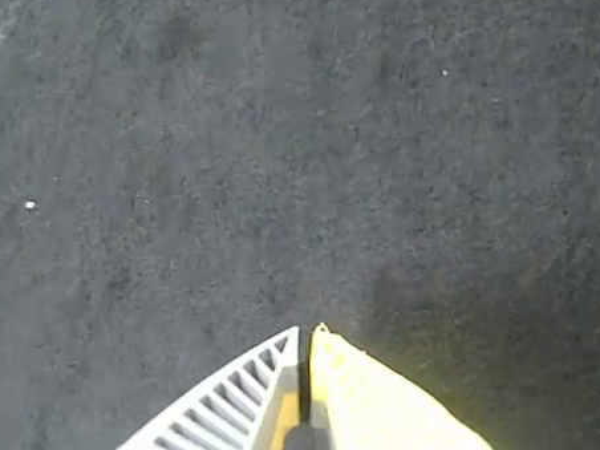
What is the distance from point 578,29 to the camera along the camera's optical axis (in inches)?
5.06

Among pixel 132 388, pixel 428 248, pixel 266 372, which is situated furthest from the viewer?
pixel 132 388

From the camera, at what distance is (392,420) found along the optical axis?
0.10 meters

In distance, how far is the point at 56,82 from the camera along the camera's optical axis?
0.17m

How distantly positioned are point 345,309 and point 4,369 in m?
0.10

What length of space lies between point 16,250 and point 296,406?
3.95 inches

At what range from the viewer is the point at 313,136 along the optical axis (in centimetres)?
14.7

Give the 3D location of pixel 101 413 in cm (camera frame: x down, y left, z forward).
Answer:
(5.0, 5.3, 16.3)

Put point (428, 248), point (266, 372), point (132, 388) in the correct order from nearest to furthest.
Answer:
point (266, 372), point (428, 248), point (132, 388)

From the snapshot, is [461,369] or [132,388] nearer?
[461,369]

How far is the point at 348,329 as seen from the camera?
5.59 inches

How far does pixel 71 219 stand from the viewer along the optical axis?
17.0 centimetres

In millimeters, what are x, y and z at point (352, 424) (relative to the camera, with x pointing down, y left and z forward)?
(32, -9, 97)

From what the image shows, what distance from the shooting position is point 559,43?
13.0 cm

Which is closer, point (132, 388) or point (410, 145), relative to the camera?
point (410, 145)

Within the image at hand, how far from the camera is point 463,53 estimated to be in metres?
0.14

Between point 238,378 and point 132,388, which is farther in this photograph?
point 132,388

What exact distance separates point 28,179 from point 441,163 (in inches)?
4.51

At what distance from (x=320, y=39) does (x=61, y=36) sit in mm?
75

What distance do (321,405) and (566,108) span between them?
0.265ft

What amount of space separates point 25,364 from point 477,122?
0.14 m

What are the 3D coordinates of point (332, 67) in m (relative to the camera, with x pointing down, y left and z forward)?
(-0.038, -0.008, 0.147)

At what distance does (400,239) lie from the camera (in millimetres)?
139
